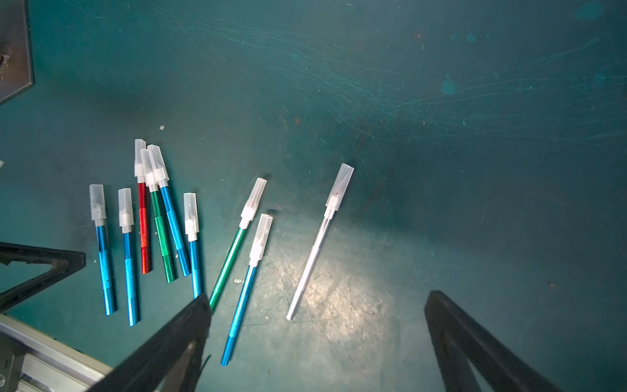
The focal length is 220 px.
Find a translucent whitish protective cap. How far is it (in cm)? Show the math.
Location: (249, 211)
Edge pixels: (242, 228), (262, 178)
Span in pixels = sqrt((262 - 242)^2 + (228 - 178)^2) = 54 px
Actual span: about 5.1 cm
Depth = focal length * actual span / span in pixels = 220 * 5.1 / 54 = 20.8 cm
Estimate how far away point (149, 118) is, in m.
0.264
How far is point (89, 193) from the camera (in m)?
0.274
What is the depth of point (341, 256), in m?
0.205
